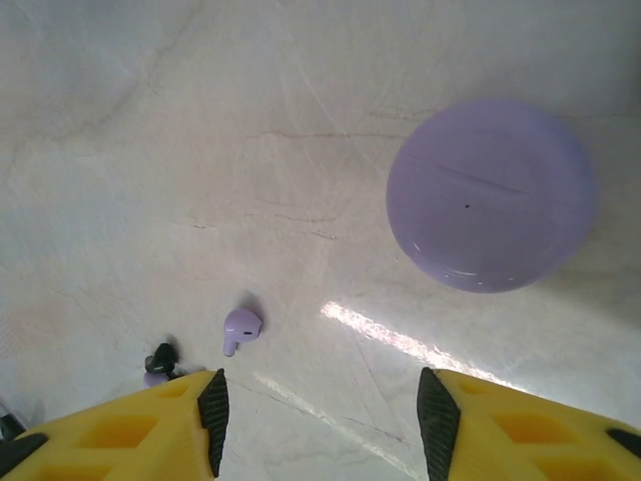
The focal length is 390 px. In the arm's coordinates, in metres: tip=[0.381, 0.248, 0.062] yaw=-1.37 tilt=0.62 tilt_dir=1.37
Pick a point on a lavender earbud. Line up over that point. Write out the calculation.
Lavender earbud: pixel (241, 329)
Spot straight below the gripper: (405, 314)
Offset right in the image ≈ -0.073 m
Offset up in the image ≈ -0.021 m
Image right, in the arm's axes = (cos(yaw), sin(yaw)) = (cos(-1.37), sin(-1.37)) = (0.199, -0.980)
Image up, in the arm's axes = (-sin(yaw), cos(yaw)) = (0.980, 0.199)
Move = offset right × image right + offset up × image up = -0.073 × (0.199, -0.980) + (-0.021) × (0.980, 0.199) = (-0.035, 0.067) m
Target = tip + move = (0.381, 0.248) + (-0.035, 0.067) = (0.346, 0.315) m
Distance to move = √((-0.035)² + 0.067²) = 0.076 m
Lined up to begin with (within 0.02 m)? 0.076 ≥ 0.02, so no
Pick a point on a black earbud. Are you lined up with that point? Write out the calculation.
Black earbud: pixel (162, 357)
Spot straight below the gripper: (405, 314)
Offset right in the image ≈ -0.140 m
Offset up in the image ≈ -0.056 m
Image right, in the arm's axes = (cos(yaw), sin(yaw)) = (cos(-1.37), sin(-1.37)) = (0.199, -0.980)
Image up, in the arm's axes = (-sin(yaw), cos(yaw)) = (0.980, 0.199)
Move = offset right × image right + offset up × image up = -0.140 × (0.199, -0.980) + (-0.056) × (0.980, 0.199) = (-0.083, 0.126) m
Target = tip + move = (0.381, 0.248) + (-0.083, 0.126) = (0.298, 0.374) m
Distance to move = √((-0.083)² + 0.126²) = 0.151 m
Lined up (within 0.02 m)? 0.151 ≥ 0.02, so no
